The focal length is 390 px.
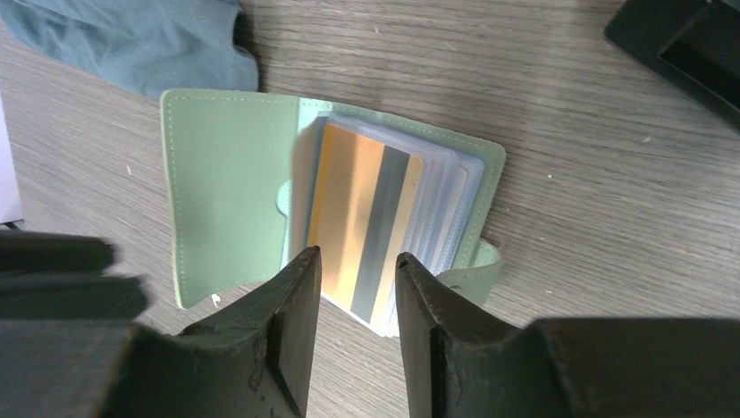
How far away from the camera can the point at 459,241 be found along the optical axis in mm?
167

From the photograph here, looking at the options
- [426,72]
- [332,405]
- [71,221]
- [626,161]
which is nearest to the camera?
[626,161]

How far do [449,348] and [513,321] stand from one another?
128 millimetres

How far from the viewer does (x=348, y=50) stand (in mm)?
181

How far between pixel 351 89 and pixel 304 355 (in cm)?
12.5

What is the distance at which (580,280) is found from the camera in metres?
0.155

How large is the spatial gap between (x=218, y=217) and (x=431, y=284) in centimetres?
11.2

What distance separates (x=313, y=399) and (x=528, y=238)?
18.3cm

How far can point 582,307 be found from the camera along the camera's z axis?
0.517ft

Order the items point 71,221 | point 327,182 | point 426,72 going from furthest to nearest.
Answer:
1. point 71,221
2. point 327,182
3. point 426,72

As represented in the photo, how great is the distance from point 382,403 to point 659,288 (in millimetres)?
156

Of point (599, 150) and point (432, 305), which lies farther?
point (599, 150)

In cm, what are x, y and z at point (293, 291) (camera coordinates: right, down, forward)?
(-2.0, 2.2, 10.0)

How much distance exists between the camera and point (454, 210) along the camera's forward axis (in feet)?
0.528

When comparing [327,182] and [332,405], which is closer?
[327,182]

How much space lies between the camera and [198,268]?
0.579ft

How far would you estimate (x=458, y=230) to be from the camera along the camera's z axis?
16.5cm

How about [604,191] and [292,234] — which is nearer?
[604,191]

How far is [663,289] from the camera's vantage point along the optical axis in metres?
0.142

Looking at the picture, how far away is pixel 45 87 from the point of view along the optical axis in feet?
1.099

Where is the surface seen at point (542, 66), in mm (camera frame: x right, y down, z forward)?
(64, -53, 144)

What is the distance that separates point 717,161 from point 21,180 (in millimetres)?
574

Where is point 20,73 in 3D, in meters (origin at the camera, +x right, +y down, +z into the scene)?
(-0.324, -0.125, 0.351)
